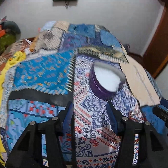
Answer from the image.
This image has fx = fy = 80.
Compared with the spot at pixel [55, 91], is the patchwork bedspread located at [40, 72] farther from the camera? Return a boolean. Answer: True
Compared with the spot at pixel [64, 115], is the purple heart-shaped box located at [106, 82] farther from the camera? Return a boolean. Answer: True
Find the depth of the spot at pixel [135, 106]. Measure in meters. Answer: 0.167 meters.
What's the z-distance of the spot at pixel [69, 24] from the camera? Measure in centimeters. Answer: 60.6 centimeters.
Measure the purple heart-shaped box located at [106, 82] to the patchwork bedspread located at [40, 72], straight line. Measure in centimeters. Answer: 18.3 centimeters.
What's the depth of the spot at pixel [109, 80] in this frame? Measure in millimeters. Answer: 187 millimeters.
